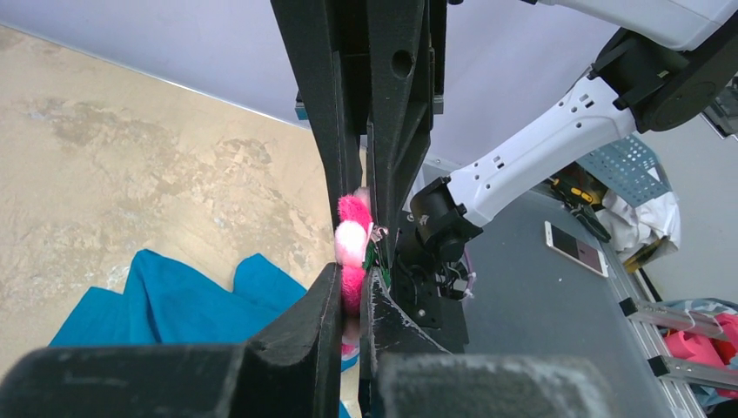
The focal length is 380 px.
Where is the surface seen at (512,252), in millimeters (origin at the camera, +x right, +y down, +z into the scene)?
(257, 77, 695)

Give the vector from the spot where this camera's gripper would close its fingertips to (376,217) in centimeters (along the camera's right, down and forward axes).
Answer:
(0.8, -2.2, 0.3)

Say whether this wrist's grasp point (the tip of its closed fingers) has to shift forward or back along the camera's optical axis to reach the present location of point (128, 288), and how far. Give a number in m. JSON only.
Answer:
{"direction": "forward", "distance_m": 0.170}

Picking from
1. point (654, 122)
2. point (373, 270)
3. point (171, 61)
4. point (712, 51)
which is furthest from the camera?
point (171, 61)

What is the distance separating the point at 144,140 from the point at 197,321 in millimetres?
311

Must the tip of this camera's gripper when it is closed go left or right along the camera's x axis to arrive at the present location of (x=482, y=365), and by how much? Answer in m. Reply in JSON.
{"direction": "right", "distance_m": 0.017}

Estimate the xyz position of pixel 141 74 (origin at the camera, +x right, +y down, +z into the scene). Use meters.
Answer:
(-0.367, -0.215, 0.589)

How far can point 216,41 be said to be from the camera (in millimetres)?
608

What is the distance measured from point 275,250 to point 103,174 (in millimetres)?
225

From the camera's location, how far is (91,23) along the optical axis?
584 millimetres

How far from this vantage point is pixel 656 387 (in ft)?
2.057

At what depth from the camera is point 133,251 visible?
1.350ft

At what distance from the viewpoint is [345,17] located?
0.146m

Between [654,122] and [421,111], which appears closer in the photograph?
[421,111]

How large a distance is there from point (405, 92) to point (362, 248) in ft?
0.197

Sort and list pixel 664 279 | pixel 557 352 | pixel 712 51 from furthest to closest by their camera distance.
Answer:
pixel 664 279
pixel 557 352
pixel 712 51

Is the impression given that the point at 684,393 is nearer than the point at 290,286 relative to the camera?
No

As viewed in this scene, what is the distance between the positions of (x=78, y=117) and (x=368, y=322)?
0.580 meters

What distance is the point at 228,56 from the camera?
2.053 ft

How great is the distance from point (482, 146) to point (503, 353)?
0.418 meters

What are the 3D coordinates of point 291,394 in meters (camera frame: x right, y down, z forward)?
(-0.010, 0.023, 0.047)

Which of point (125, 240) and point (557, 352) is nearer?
point (125, 240)

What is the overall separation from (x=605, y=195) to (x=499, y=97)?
2.521 ft

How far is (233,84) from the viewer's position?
664mm

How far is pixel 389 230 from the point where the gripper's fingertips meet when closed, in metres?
0.023

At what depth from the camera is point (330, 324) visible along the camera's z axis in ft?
0.286

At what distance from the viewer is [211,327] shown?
330 mm
